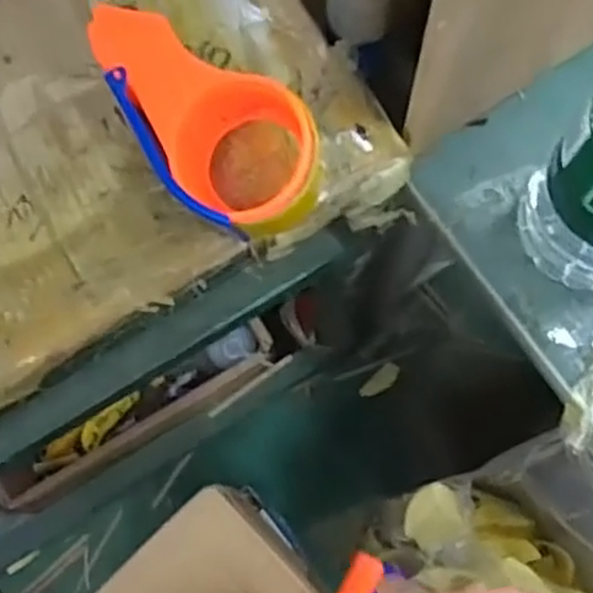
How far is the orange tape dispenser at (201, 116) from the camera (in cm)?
45.5
